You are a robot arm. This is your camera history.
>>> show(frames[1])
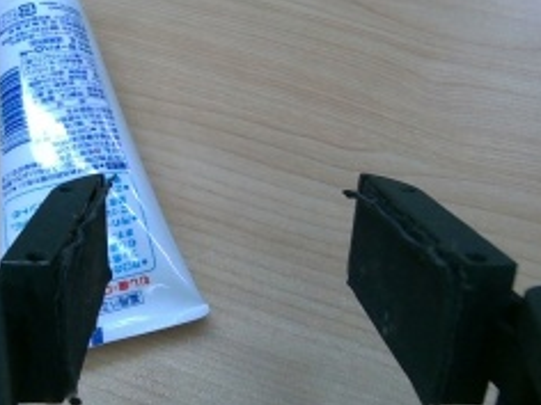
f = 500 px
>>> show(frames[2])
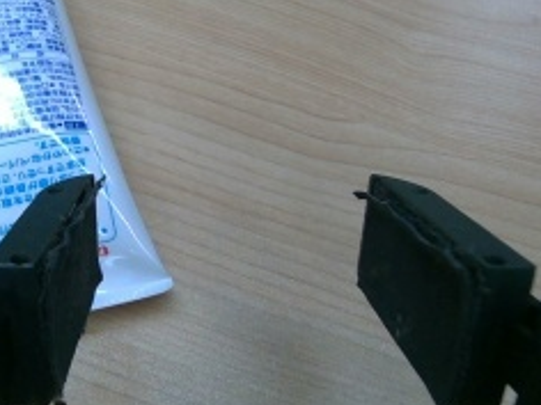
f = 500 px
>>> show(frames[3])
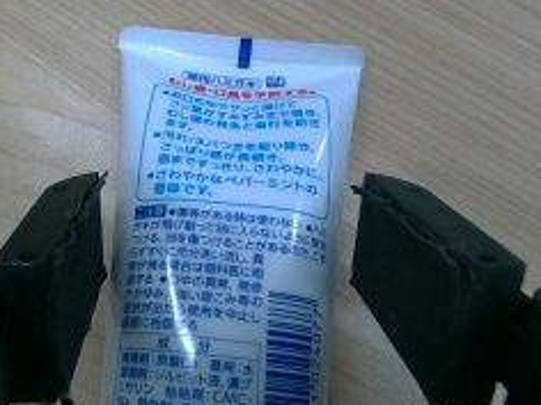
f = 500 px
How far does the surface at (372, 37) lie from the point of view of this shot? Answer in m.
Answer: 0.139 meters
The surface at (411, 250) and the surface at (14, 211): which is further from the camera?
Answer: the surface at (14, 211)
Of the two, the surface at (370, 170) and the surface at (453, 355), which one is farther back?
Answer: the surface at (370, 170)
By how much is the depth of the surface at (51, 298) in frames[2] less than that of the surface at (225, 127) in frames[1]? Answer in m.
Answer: 0.128 meters
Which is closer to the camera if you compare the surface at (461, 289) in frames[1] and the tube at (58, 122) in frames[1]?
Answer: the surface at (461, 289) in frames[1]
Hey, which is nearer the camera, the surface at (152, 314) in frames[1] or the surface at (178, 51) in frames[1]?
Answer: the surface at (152, 314) in frames[1]
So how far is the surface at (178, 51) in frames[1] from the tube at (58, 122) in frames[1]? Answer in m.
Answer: 0.085 meters
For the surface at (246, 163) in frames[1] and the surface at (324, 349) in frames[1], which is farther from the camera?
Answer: the surface at (246, 163) in frames[1]
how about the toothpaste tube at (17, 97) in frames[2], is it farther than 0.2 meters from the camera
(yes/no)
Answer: no
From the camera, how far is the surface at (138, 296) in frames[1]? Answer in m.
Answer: 0.140 meters
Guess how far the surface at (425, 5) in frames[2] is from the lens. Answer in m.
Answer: 0.230 meters
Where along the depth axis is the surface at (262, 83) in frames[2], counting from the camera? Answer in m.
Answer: 0.187 meters
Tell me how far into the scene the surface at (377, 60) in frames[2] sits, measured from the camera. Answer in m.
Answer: 0.205 meters
